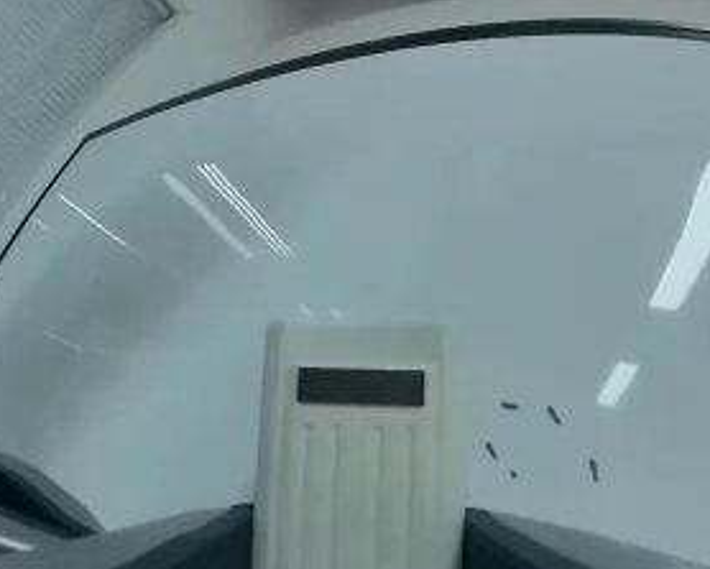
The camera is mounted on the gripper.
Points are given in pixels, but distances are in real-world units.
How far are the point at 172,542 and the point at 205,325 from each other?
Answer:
0.156 m.
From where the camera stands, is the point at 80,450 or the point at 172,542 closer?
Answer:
The point at 172,542.
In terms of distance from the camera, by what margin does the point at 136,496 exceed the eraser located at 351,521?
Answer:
0.083 m.
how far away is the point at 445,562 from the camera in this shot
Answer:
0.074 m.
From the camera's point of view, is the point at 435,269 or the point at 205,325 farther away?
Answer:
The point at 205,325.
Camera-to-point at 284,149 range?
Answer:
0.279 m.
